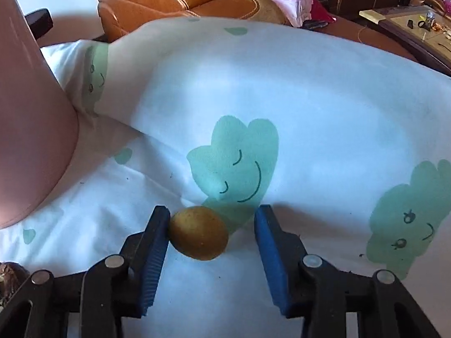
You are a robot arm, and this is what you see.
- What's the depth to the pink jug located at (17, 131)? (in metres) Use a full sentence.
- The pink jug located at (17, 131) sits 0.12 m from the camera.
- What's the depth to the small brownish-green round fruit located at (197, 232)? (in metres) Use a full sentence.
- The small brownish-green round fruit located at (197, 232) sits 0.10 m from the camera.
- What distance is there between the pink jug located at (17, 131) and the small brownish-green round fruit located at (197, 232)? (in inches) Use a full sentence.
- Going straight from the pink jug located at (17, 131) to the small brownish-green round fruit located at (197, 232) covers 5 in.
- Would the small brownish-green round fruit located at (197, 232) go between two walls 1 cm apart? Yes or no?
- No.
